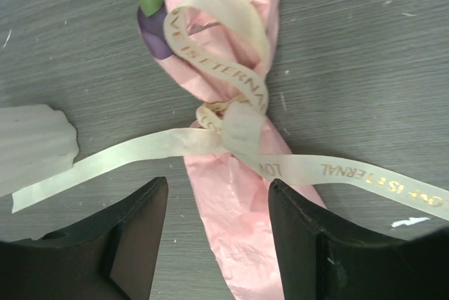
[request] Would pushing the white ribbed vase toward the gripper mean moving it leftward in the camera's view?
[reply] No
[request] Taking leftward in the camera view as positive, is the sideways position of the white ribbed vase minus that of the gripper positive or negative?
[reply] Positive
